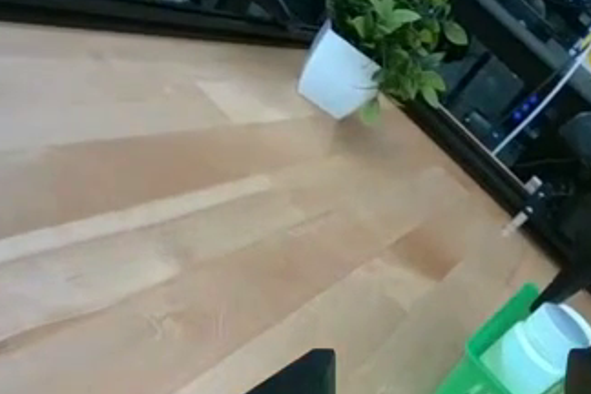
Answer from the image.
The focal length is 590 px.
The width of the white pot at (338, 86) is 6.9 centimetres.
